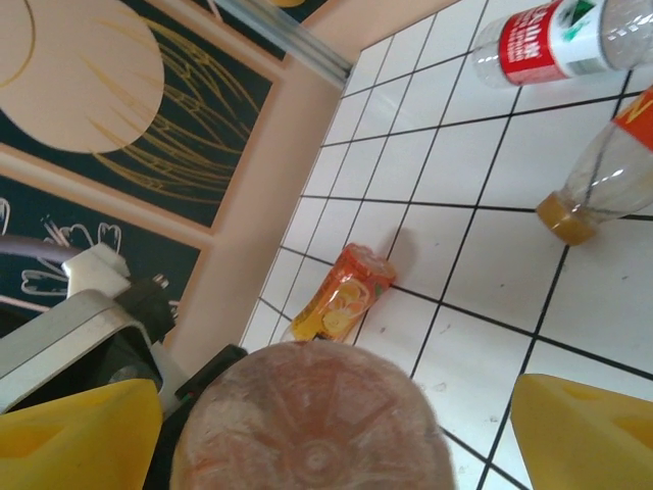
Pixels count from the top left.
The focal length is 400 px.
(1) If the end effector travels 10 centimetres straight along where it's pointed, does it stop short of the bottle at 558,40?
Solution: Yes.
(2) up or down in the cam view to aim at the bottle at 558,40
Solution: Up.
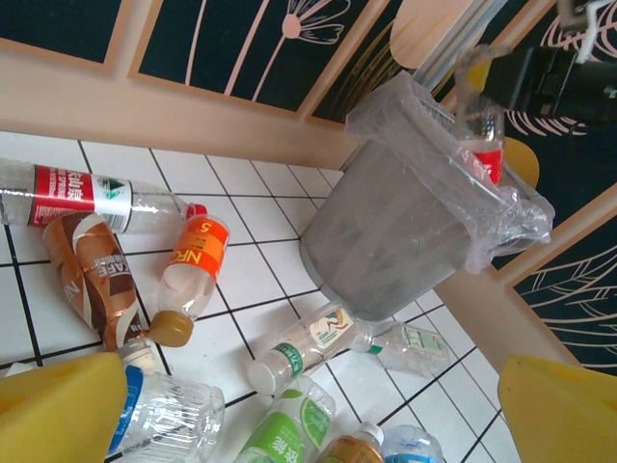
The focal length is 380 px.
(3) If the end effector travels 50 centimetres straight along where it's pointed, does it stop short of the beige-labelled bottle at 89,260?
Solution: No.
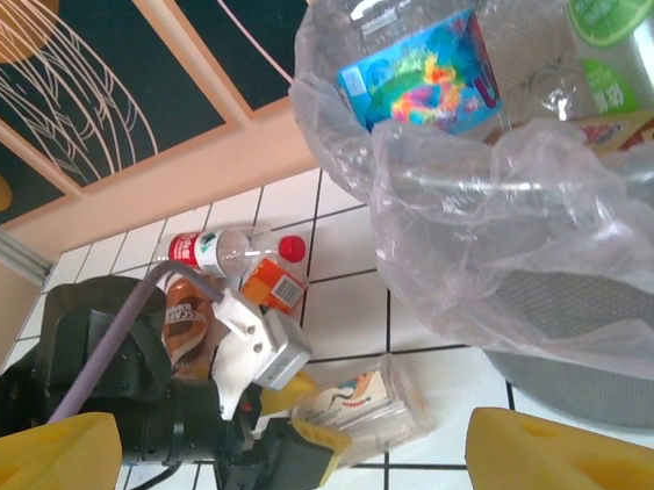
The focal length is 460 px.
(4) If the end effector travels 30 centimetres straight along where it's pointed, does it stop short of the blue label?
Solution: No.
